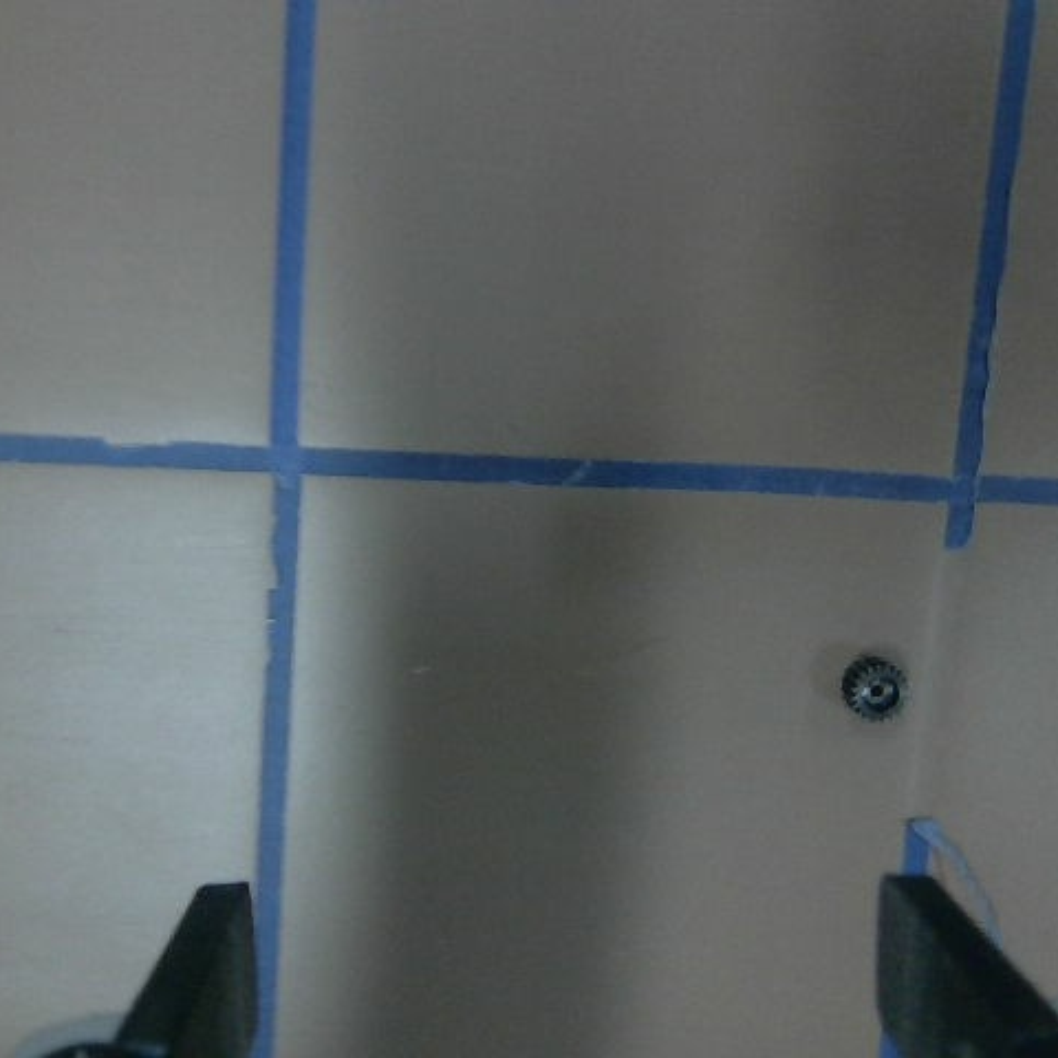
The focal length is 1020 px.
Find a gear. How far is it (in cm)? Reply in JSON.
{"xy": [873, 684], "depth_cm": 33.5}
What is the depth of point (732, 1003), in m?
0.350
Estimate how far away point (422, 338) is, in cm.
31.7
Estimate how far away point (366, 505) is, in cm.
32.3
